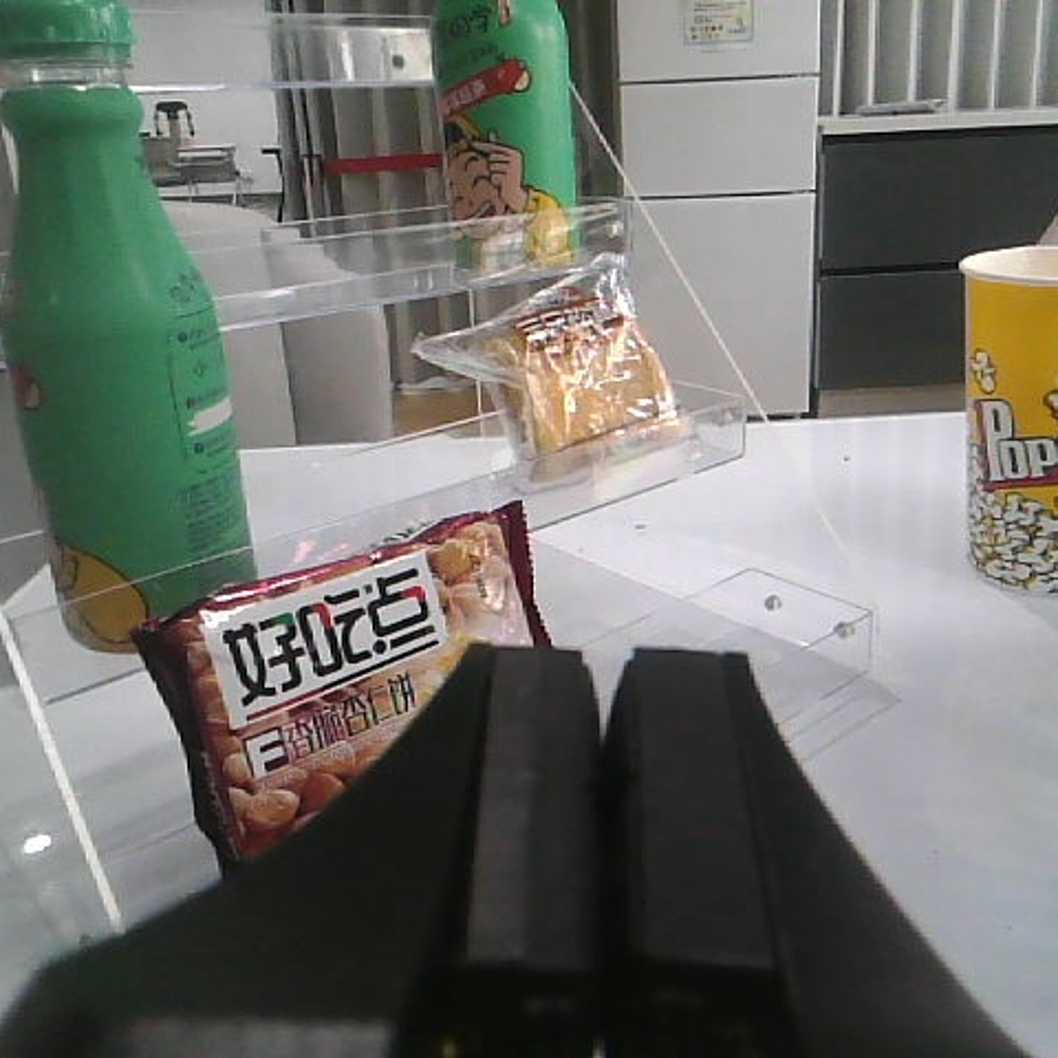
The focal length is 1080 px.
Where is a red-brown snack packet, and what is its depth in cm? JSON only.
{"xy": [289, 677], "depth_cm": 34.5}
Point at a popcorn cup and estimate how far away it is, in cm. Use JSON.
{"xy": [1039, 446], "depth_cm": 57.0}
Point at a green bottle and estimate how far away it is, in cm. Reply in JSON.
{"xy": [109, 329], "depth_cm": 33.3}
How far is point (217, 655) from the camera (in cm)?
33.3
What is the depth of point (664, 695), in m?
0.102
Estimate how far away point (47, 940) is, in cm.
37.9
